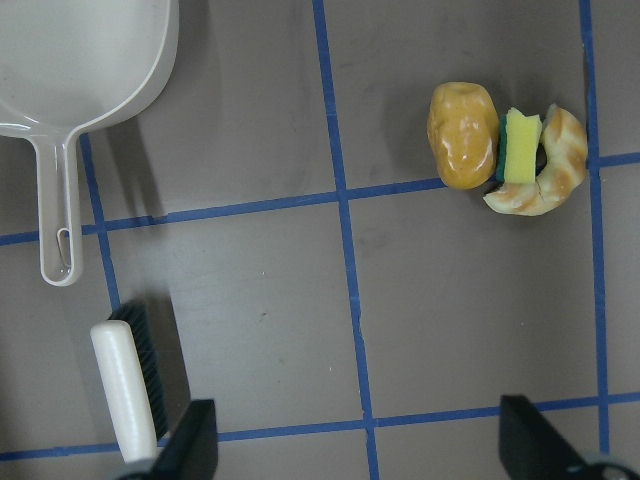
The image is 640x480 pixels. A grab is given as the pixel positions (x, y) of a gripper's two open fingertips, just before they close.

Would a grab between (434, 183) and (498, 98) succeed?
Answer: Yes

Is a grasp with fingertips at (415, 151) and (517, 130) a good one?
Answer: No

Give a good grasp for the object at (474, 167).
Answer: [[426, 154], [522, 106]]

